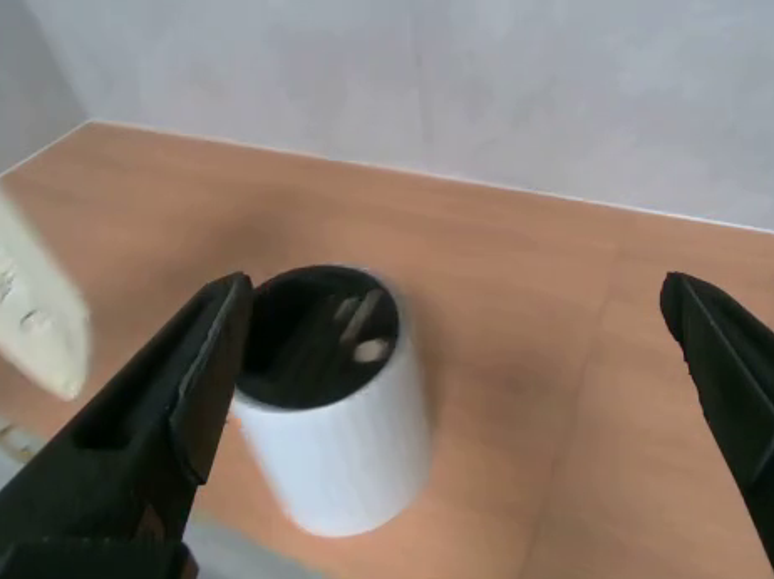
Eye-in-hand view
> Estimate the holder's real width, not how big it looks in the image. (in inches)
5.6 in
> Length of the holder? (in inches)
9.6 in
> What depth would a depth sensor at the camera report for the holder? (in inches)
15.7 in
